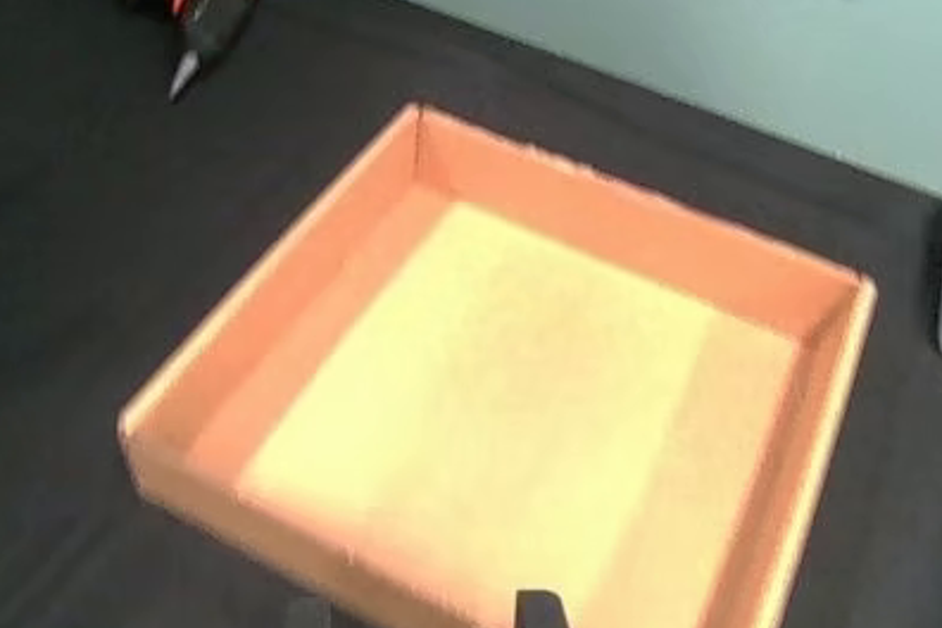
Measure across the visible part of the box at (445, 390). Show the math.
Real size ≈ 20.3 cm
Opposite edges: (220, 305), (807, 528)
Size in pixels = √((807 − 220)² + (528 − 305)²) = 628 px
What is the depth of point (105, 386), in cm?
35.5
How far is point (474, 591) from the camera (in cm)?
30.5
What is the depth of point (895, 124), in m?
0.707
